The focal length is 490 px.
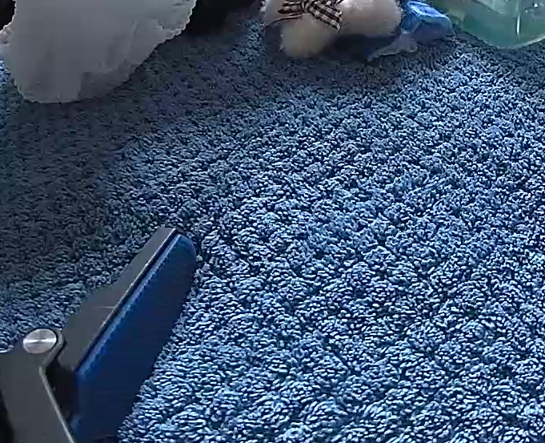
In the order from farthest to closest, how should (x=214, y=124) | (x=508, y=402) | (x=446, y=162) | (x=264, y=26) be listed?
(x=264, y=26) → (x=214, y=124) → (x=446, y=162) → (x=508, y=402)

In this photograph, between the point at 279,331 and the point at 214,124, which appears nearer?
the point at 279,331

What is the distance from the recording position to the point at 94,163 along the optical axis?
14.8 cm

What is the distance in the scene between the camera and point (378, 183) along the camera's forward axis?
0.417 feet

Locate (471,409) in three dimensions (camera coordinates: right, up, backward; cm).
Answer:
(3.3, -3.6, -8.0)

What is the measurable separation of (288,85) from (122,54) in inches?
2.36

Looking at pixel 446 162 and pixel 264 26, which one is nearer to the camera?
pixel 446 162

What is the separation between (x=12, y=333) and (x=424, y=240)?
0.328 ft

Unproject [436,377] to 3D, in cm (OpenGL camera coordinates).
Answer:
(2.8, -3.0, -8.6)

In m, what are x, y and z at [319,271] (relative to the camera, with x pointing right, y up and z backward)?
(0.010, -0.011, -0.110)

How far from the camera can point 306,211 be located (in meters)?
0.123

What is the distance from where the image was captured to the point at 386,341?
94 millimetres

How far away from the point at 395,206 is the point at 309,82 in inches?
2.66

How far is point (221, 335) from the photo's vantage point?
10.1cm

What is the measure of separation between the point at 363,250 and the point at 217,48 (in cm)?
11.8

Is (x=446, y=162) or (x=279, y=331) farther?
(x=446, y=162)

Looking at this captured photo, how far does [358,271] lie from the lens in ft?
0.353

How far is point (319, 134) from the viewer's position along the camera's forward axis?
5.70 inches

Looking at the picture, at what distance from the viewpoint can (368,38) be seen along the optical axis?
168 mm

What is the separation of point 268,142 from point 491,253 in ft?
0.236

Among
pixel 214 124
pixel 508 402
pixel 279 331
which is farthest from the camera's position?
pixel 214 124

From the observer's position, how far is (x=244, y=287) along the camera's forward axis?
0.109 m

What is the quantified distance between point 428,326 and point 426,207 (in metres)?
0.035
